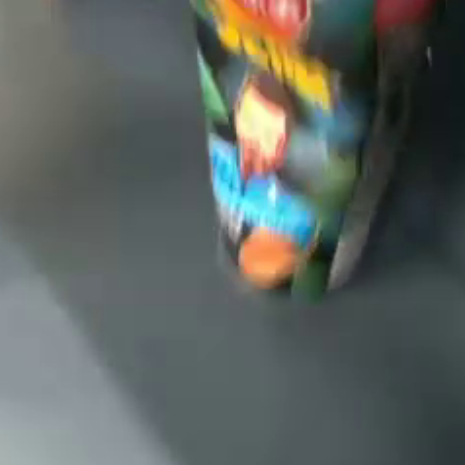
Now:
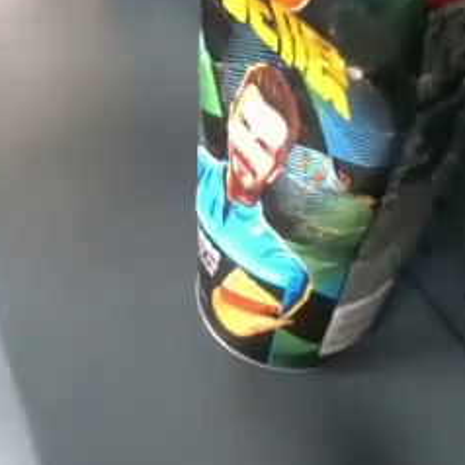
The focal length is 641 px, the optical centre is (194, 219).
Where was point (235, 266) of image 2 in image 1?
[256, 227]
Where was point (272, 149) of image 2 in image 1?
[274, 134]
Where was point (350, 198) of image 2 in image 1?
[340, 163]
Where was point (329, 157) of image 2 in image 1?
[319, 136]
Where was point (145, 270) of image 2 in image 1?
[172, 246]
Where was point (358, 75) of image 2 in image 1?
[337, 78]
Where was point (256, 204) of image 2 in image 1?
[269, 176]
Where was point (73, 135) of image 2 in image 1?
[79, 146]
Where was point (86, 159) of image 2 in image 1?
[96, 164]
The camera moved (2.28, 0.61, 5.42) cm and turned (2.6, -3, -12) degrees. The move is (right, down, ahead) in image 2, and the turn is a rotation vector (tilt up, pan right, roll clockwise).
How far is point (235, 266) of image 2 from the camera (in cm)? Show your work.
Same point in image 1: (256, 227)
Lens distortion: small
Without the rotation = (256, 227) rotated by (-2.6, 3, 12) degrees = (284, 272)
Shift in x = 284 − 235 = 49 px
Pixels from centre = 284 − 194 = 90 px
Depth = (focal length × move right − pixels from centre × move ahead) ÷ shift = (641 × 2.28 − 90 × 5.42) ÷ 49 = (1461.48 − 487.8) ÷ 49 = 973.68 ÷ 49 = 19.9 cm
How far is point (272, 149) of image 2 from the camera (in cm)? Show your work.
Same point in image 1: (274, 134)
Lens distortion: small
Without the rotation = (274, 134) rotated by (-2.6, 3, 12) degrees = (321, 185)
Shift in x = 321 − 272 = 49 px
Pixels from centre = 321 − 194 = 127 px
Depth = (focal length × move right − pixels from centre × move ahead) ÷ shift = (641 × 2.28 − 127 × 5.42) ÷ 49 = (1461.48 − 688.34) ÷ 49 = 773.14 ÷ 49 = 15.8 cm
